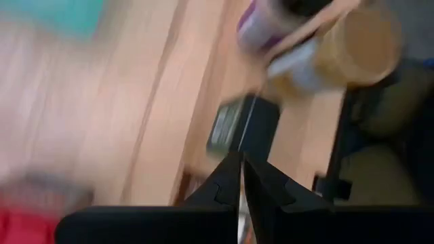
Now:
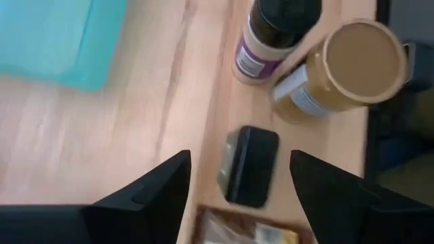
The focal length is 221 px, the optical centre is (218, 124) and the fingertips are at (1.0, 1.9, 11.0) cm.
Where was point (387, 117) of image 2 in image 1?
[358, 107]
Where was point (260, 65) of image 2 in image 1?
[262, 39]
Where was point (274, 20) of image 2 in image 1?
out of view
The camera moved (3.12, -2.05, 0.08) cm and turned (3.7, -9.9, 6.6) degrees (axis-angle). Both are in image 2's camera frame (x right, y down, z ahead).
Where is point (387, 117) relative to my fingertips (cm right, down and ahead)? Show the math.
Match in image 1: (358, 107)
Lens distortion: small
With the camera's turn undone = (358, 107) rotated by (-3.7, 9.9, -6.6) degrees = (415, 99)
Shift in x = 415 - 387 = 28 px
Pixels from centre = 415 - 218 = 197 px
Depth = (focal length * move right - pixels from centre * move ahead) / shift = (221 * 3.12 - 197 * 0.08) / 28 = (689.52 - 15.76) / 28 = 673.76 / 28 = 24.1 cm
Right of the camera ≈ 18.7 cm
Down from the camera ≈ -0.7 cm
Offset = (right, down, depth) - fingertips = (18.7, -0.7, 24.1) - (1.0, 1.9, 11.0) = (17.7, -2.6, 13.1) cm
Between the fingers? no
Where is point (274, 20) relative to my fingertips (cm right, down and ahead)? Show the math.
Match in image 1: out of view, so can't triangulate
Depth ≈ 13.9 cm
Right of the camera = (x - centre x) * depth / focal length = (274 - 218) * 13.9 / 221 = 3.5 cm
Down from the camera = (y - centre y) * depth / focal length = (20 - 124) * 13.9 / 221 = -6.5 cm
Offset = (right, down, depth) - fingertips = (3.5, -6.5, 13.9) - (1.0, 1.9, 11.0) = (2.5, -8.4, 2.9) cm
Between the fingers? no
